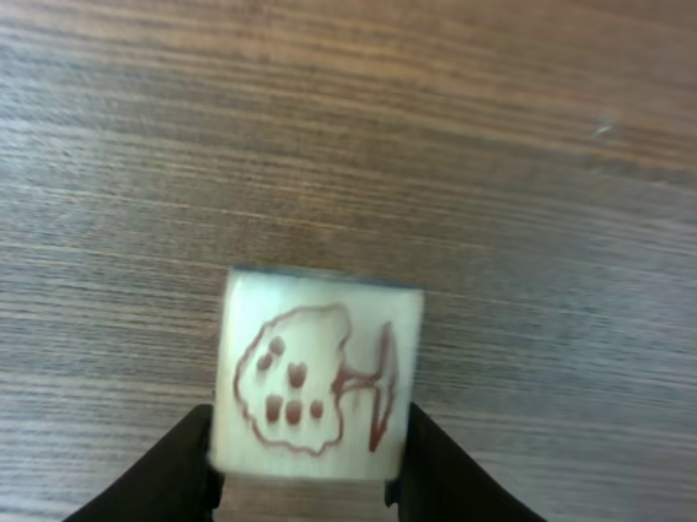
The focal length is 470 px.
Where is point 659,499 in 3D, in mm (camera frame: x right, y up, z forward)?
(99, -76, 157)

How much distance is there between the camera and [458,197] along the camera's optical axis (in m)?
0.14

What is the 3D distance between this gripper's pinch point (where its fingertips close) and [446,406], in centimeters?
6.0

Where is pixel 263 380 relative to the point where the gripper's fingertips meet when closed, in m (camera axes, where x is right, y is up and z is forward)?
(-0.005, 0.015, -0.020)

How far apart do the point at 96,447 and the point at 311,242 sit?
0.08 meters

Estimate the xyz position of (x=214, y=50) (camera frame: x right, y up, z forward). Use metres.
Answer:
(-0.036, 0.056, 0.123)

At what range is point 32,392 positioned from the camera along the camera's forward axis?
0.391 ft

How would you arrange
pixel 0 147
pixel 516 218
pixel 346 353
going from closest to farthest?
pixel 346 353 < pixel 0 147 < pixel 516 218

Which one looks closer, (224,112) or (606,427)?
(224,112)

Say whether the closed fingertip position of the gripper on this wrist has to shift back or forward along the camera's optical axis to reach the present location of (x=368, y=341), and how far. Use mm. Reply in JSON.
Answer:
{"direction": "back", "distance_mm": 18}

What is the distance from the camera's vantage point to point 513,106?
13.9 cm

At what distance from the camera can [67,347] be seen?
120 mm

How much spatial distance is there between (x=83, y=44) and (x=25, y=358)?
0.08m

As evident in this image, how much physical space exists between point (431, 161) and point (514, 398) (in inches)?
2.94

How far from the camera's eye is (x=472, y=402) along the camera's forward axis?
14.3 centimetres

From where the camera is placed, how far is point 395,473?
0.256 ft

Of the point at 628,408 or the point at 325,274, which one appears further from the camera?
the point at 628,408

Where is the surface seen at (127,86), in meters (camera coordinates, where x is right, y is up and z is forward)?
(-0.058, 0.046, 0.119)

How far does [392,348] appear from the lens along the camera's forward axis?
0.254 feet

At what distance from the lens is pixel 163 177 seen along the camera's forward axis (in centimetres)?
12.2

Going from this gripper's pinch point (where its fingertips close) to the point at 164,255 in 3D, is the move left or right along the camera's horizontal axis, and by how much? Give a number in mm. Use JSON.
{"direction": "left", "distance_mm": 41}

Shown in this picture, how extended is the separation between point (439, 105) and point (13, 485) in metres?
0.16

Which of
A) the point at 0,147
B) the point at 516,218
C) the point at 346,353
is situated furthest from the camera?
the point at 516,218

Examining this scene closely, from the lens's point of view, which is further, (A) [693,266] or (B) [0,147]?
(A) [693,266]

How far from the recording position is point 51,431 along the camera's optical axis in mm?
121

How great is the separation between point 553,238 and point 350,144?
6.7 centimetres

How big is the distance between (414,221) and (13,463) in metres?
0.13
